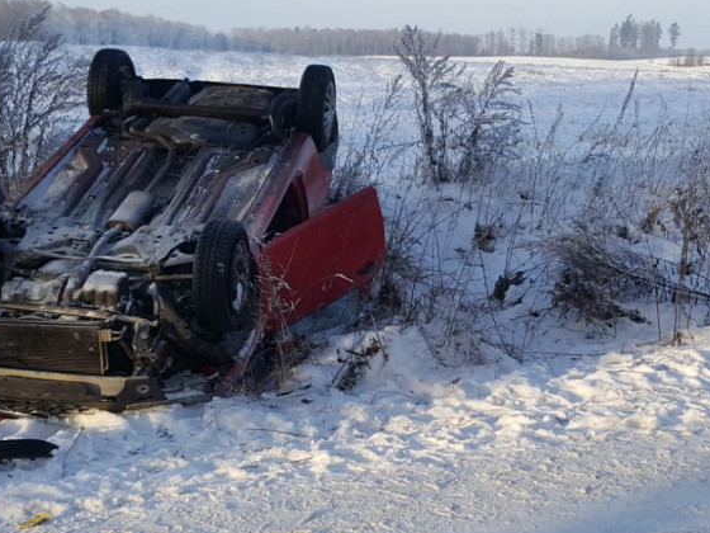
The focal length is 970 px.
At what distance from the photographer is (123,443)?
492 centimetres

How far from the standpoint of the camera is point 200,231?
5.86 meters

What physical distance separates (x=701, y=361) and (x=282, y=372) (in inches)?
99.5

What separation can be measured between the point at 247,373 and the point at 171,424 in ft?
2.96

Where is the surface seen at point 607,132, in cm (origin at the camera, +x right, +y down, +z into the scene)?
(419, -221, 1579)

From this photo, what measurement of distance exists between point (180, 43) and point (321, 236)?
4058cm

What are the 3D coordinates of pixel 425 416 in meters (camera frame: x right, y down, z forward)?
(0.38, 0.81, 5.17)

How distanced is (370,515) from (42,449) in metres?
1.73

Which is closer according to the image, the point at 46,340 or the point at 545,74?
the point at 46,340

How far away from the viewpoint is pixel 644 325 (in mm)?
7253

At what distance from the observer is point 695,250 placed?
8.70 meters

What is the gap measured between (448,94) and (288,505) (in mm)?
8483

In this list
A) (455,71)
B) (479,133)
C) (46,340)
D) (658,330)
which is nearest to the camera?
(46,340)

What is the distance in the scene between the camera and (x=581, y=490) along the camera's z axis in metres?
4.04

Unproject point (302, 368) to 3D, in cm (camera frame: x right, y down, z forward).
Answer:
(-32, 63, 595)

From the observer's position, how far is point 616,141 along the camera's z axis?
547 inches

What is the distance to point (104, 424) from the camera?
5114 mm

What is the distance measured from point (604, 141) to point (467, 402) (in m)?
9.27

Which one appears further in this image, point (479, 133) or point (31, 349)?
point (479, 133)

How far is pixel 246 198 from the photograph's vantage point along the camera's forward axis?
21.4ft

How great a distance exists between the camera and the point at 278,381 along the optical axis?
583 cm

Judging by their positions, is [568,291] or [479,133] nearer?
[568,291]

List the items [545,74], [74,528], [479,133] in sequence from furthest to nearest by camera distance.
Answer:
[545,74] > [479,133] > [74,528]
